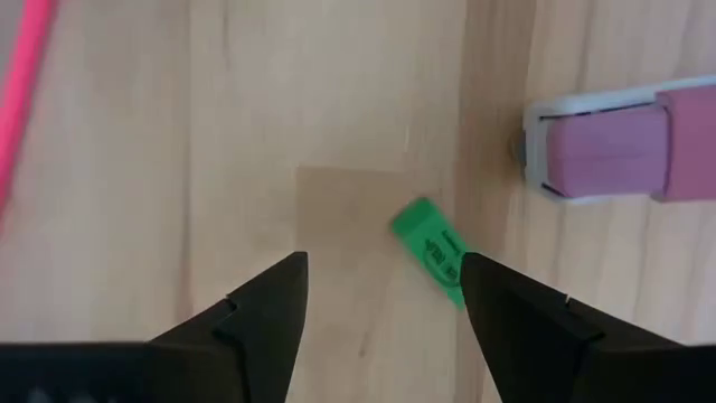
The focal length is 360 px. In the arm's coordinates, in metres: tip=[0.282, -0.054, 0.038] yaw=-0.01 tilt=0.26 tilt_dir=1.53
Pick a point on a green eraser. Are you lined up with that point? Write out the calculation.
Green eraser: at (431, 249)
Going straight down, the gripper lands at: (378, 235)
Gap right in the image ≈ 0.023 m
Gap up in the image ≈ -0.006 m
Image right, in the arm's axes = (cos(yaw), sin(yaw)) = (cos(-0.01), sin(-0.01)) = (1.000, -0.010)
Image up, in the arm's axes = (-sin(yaw), cos(yaw)) = (0.010, 1.000)
Move = gap right * image right + gap up * image up = 0.023 * (1.000, -0.010) + (-0.006) * (0.010, 1.000) = (0.023, -0.006) m
Target = tip + move = (0.282, -0.054) + (0.023, -0.006) = (0.305, -0.060) m
Length of the move = sqrt(0.023^2 + (-0.006)^2) = 0.024 m
Lined up (within 0.02 m)? 0.024 >= 0.02, so no
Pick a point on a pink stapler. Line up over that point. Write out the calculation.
Pink stapler: at (627, 141)
Going straight down, the gripper lands at: (378, 235)
Gap right in the image ≈ 0.072 m
Gap up in the image ≈ 0.038 m
Image right, in the arm's axes = (cos(yaw), sin(yaw)) = (cos(-0.01), sin(-0.01)) = (1.000, -0.010)
Image up, in the arm's axes = (-sin(yaw), cos(yaw)) = (0.010, 1.000)
Move = gap right * image right + gap up * image up = 0.072 * (1.000, -0.010) + 0.038 * (0.010, 1.000) = (0.072, 0.037) m
Target = tip + move = (0.282, -0.054) + (0.072, 0.037) = (0.354, -0.017) m
Length of the move = sqrt(0.072^2 + 0.037^2) = 0.081 m
Lined up already (within 0.02 m)? 0.081 >= 0.02, so no
